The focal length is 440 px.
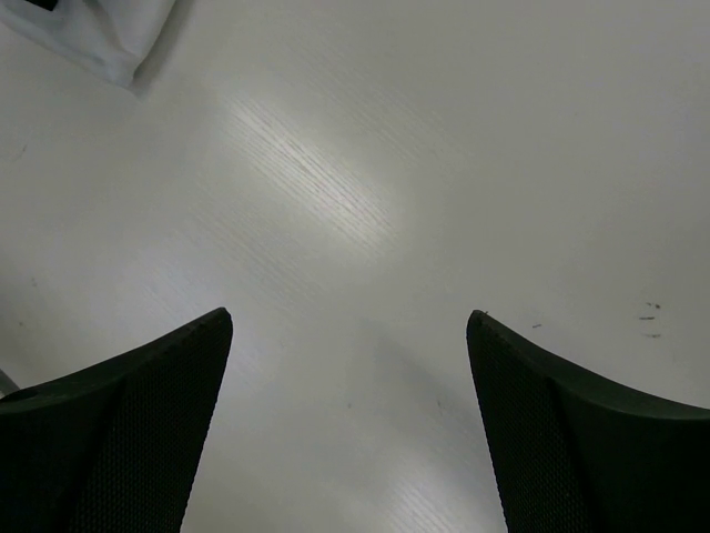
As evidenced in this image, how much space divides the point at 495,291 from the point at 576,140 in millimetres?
132

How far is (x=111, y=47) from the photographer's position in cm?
36.4

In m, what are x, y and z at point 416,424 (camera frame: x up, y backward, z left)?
(-0.129, -0.347, -0.041)

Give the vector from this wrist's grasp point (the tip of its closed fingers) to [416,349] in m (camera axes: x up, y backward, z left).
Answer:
(-0.049, -0.198, -0.047)

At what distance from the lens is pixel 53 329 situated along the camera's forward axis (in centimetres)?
38.9

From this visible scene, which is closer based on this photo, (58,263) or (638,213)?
(638,213)

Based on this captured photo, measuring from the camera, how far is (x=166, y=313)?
1.231ft

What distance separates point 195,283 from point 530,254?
0.907 feet

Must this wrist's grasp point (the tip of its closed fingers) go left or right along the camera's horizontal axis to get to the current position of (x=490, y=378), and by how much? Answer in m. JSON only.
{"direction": "right", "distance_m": 0.041}

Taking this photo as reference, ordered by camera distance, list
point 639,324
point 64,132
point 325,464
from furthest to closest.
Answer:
1. point 64,132
2. point 325,464
3. point 639,324

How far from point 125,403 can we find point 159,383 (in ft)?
0.043

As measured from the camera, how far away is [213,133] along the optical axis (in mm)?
370

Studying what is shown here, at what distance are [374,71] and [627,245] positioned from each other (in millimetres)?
240

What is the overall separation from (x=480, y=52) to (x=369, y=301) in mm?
216

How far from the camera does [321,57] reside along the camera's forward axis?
1.177ft

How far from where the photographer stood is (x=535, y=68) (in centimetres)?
33.7

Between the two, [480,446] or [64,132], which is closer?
[480,446]

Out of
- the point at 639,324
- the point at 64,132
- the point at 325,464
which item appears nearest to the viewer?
the point at 639,324

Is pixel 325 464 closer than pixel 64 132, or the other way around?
pixel 325 464

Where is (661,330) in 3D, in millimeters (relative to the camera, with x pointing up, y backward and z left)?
(-50, -324, -224)

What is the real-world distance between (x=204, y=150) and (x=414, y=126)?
0.586 ft

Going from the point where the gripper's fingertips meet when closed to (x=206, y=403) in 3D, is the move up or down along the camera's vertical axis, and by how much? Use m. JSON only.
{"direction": "down", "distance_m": 0.022}

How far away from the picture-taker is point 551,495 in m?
0.082

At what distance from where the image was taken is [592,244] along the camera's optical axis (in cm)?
33.1

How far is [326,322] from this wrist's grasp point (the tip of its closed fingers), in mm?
211

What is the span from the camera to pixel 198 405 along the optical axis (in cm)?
12.0

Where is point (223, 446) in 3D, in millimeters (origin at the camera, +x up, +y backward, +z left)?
(-156, -368, 120)
